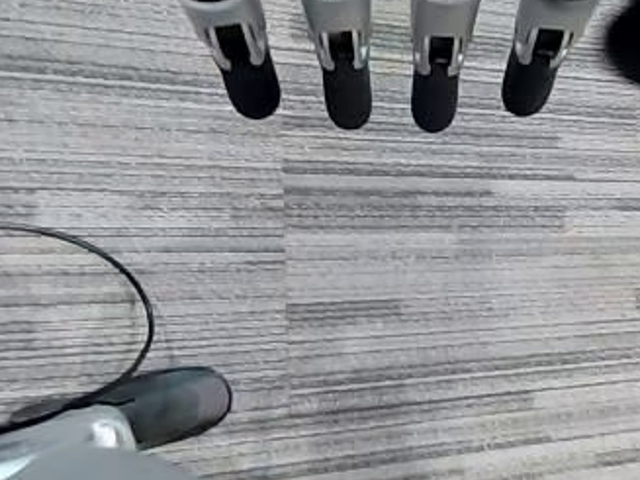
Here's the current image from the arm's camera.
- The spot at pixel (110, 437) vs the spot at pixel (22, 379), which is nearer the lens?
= spot at pixel (110, 437)
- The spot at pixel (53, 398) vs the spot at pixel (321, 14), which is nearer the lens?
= spot at pixel (321, 14)
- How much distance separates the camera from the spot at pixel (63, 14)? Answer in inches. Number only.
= 25.4
